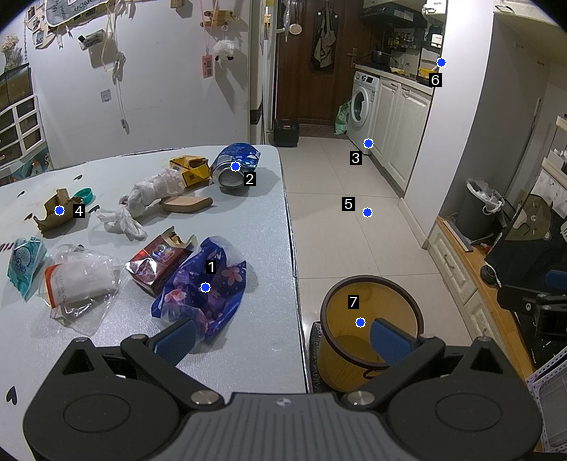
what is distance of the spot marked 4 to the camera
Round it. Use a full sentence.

The image puts the spot marked 4 at a depth of 35 cm.

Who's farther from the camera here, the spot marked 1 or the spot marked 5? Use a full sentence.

Comparing how far the spot marked 1 and the spot marked 5 are from the camera, the farther is the spot marked 5.

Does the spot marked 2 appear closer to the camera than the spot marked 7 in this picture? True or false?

true

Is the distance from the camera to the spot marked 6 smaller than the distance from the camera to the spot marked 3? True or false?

true

